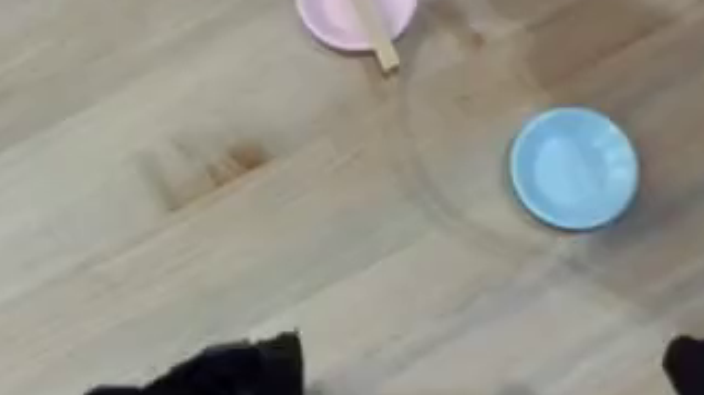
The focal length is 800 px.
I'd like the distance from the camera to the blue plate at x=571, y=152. 50.9 centimetres
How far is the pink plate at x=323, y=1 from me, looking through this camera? 52.9 centimetres
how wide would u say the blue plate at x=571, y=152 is 7.9 centimetres
